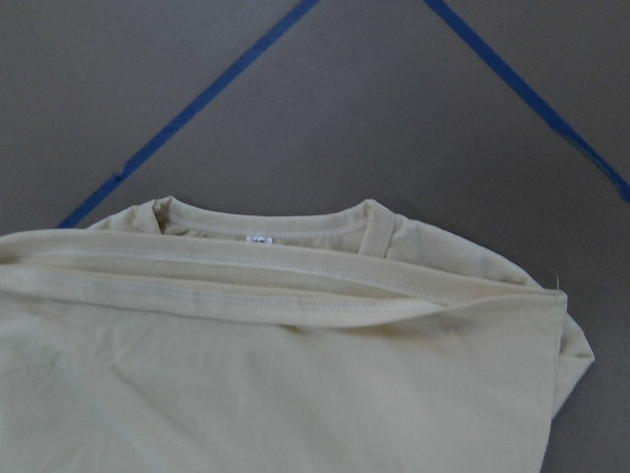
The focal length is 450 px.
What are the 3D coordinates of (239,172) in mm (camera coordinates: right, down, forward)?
(-58, -47, 344)

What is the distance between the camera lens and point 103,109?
363 mm

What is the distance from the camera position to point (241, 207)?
1.118ft

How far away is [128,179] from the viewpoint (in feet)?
1.162

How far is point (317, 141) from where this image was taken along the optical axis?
338mm

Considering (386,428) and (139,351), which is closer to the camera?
(386,428)

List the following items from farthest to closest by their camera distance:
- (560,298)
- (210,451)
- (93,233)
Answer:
(93,233), (210,451), (560,298)

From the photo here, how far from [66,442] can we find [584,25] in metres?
0.478

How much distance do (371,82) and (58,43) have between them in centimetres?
26.0

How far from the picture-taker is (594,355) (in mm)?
297

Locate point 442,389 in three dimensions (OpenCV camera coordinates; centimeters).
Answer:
(8.5, 10.5, 30.8)

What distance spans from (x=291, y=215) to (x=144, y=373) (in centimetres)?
15.9

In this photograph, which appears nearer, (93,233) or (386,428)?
(386,428)

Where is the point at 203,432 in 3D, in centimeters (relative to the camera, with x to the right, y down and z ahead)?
(-8.0, 14.0, 32.3)

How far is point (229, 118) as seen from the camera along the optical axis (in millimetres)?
350

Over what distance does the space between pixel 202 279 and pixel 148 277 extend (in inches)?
1.61

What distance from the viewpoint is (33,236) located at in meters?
0.348

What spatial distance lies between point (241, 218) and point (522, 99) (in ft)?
0.712

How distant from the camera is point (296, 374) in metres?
0.320

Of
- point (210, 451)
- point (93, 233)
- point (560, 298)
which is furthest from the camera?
point (93, 233)

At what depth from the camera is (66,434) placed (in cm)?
33.5

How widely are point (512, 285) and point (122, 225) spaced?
28.4 centimetres
